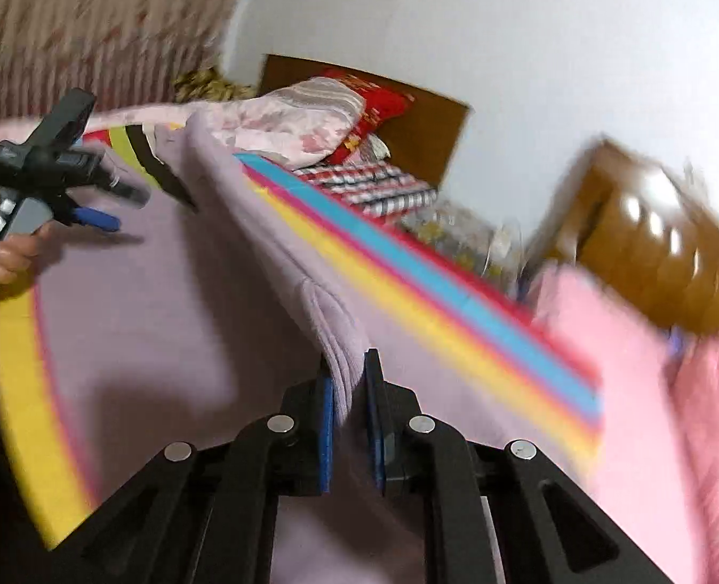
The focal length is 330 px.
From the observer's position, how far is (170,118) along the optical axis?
3.707ft

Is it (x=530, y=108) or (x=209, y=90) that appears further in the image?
(x=209, y=90)

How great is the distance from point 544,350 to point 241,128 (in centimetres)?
150.9

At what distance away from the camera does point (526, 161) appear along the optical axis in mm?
1324

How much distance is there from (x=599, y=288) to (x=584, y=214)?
12.90 inches

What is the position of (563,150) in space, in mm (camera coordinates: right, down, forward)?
(945, -631, 1196)

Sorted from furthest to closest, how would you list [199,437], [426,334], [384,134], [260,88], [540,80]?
[260,88] > [384,134] > [540,80] > [426,334] > [199,437]

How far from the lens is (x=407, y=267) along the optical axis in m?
0.531

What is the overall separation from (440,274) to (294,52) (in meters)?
2.038

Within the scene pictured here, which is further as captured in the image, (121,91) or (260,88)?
(260,88)

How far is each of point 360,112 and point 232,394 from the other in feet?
4.691

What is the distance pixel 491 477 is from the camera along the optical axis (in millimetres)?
66

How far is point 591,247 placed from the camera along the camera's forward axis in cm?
113.7

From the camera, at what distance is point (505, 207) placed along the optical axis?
57.75 inches

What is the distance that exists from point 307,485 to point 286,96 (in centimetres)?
175.1

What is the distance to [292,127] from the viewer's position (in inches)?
49.38

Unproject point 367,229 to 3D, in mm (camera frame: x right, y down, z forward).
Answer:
(15, -115, 595)

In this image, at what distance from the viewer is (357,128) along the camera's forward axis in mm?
1354

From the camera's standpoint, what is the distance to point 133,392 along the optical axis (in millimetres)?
140

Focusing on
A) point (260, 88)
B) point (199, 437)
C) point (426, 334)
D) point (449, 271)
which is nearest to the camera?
point (199, 437)

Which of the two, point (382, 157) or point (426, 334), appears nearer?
point (426, 334)

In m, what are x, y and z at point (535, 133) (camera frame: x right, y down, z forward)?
(0.826, -0.723, 1.240)

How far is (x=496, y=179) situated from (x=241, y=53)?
6.970ft
